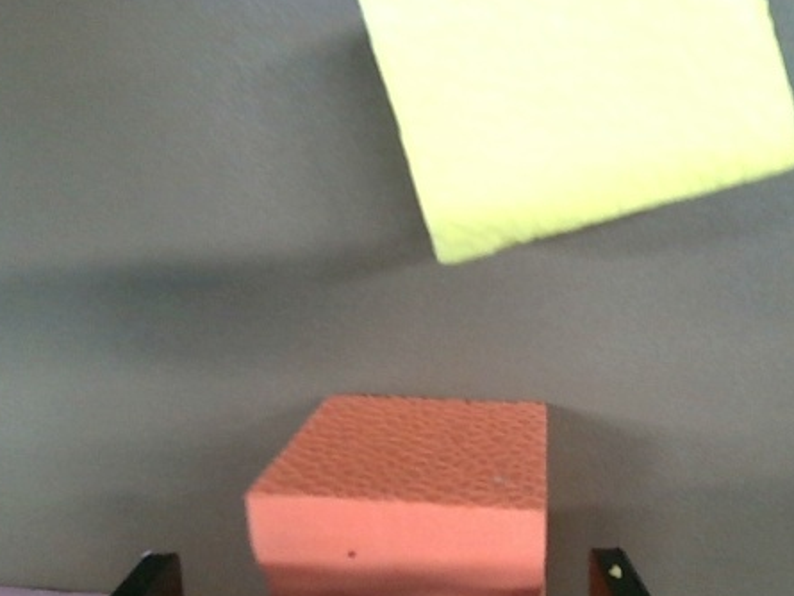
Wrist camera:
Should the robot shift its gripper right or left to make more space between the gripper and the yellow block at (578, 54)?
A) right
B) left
B)
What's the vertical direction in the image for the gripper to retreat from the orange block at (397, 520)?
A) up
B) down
B)
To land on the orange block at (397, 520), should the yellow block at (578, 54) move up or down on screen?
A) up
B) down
B)
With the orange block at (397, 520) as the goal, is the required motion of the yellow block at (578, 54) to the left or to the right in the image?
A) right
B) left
B)
